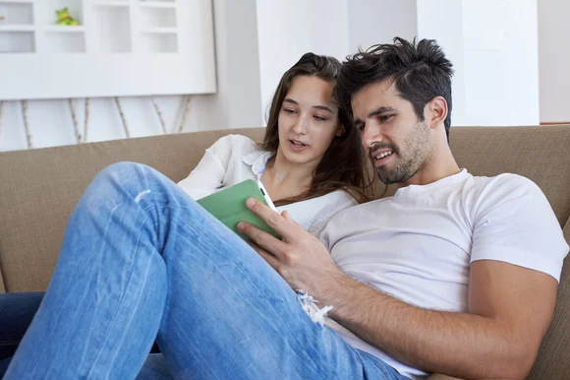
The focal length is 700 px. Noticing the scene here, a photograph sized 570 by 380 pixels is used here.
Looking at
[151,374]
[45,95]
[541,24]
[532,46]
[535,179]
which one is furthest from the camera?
[541,24]

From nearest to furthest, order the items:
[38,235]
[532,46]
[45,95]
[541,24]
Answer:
[38,235] < [45,95] < [532,46] < [541,24]

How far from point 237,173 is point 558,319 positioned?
100 centimetres

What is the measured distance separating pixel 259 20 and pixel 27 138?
120 cm

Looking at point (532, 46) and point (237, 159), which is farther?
point (532, 46)

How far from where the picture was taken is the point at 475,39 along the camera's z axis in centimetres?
354

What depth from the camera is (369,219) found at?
62.4 inches

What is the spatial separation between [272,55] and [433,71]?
5.95ft

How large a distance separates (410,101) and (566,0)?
5.27 meters

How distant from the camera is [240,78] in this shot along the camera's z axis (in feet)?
11.1

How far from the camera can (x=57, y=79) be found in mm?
3073

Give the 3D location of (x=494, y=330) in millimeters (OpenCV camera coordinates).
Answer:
(355, 237, 1181)

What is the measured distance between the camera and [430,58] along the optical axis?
1640 mm

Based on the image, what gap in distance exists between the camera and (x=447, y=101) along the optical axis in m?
1.64

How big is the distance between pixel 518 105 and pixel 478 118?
47 centimetres

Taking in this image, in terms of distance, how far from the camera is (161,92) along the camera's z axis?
3.34 meters

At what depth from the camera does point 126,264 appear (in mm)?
1031

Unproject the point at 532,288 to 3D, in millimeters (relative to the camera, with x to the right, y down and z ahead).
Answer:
(432, 173, 1220)

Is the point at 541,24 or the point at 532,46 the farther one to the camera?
the point at 541,24

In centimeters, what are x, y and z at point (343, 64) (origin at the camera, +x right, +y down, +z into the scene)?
(14, -31, 172)

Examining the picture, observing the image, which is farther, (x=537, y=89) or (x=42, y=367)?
(x=537, y=89)

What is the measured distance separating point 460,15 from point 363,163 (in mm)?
1469

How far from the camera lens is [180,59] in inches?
133
